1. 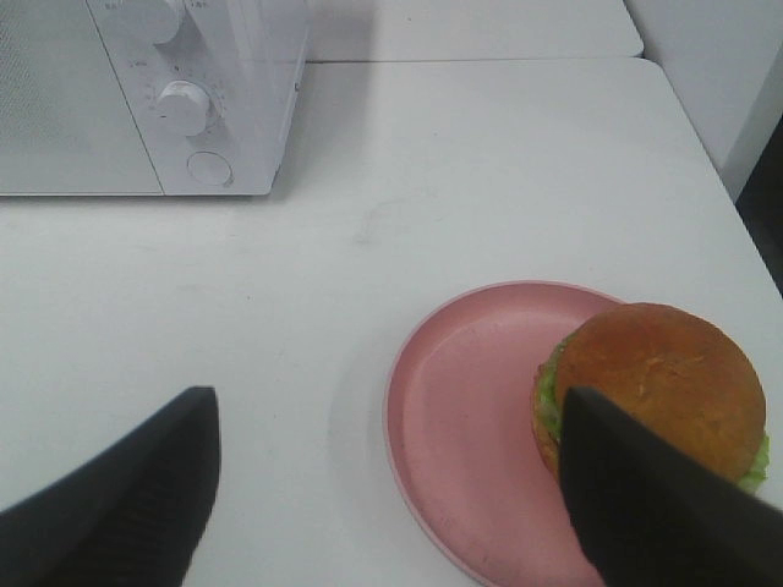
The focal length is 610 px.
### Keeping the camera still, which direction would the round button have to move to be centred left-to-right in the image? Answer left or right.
Right

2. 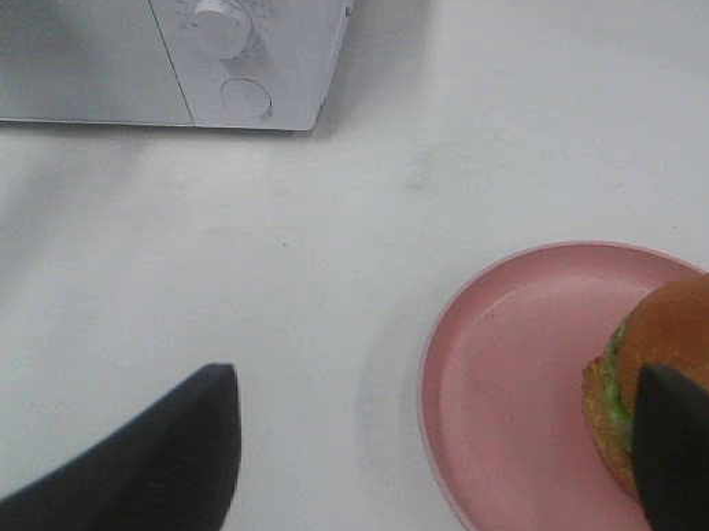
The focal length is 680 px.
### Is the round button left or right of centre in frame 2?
Left

